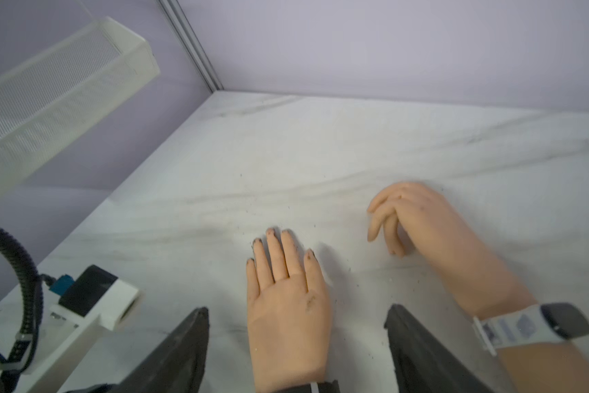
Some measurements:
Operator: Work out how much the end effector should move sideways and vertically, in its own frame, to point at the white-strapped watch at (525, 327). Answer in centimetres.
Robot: The gripper should go 14cm to the right and 4cm down.
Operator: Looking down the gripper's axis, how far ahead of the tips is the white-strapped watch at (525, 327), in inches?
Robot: Roughly 1in.
